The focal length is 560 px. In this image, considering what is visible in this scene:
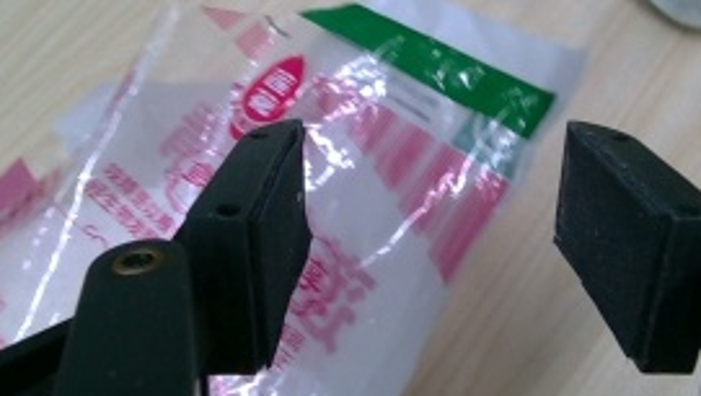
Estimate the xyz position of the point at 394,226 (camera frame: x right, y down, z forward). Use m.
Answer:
(0.011, 0.007, 0.134)

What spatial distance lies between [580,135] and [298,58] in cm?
8.8

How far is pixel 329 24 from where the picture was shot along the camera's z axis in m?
0.16

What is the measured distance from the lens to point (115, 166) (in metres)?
0.15

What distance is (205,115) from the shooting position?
16.4cm

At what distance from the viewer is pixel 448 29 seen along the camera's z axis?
142mm

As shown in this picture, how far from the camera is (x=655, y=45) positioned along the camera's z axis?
19.0cm

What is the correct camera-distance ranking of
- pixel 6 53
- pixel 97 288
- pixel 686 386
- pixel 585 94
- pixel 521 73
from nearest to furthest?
pixel 97 288
pixel 521 73
pixel 686 386
pixel 585 94
pixel 6 53

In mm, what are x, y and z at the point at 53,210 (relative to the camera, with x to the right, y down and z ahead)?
(-82, 3, 162)

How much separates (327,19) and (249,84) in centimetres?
2.9

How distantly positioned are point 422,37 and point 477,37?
0.050 feet

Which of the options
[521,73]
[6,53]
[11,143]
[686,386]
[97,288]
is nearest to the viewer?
[97,288]

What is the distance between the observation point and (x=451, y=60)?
13.8 centimetres

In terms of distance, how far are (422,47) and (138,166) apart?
0.271 feet

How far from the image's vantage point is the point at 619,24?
0.644ft

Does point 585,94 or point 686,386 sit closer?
point 686,386

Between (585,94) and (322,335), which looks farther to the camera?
(585,94)

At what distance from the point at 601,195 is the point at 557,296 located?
83mm

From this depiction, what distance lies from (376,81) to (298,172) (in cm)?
5.2

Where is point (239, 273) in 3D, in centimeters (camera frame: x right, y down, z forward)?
(-1.5, 1.0, 7.9)

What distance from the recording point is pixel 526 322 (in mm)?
164

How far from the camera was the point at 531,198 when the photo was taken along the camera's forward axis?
7.01 inches

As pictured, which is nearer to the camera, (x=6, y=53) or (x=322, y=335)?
(x=322, y=335)
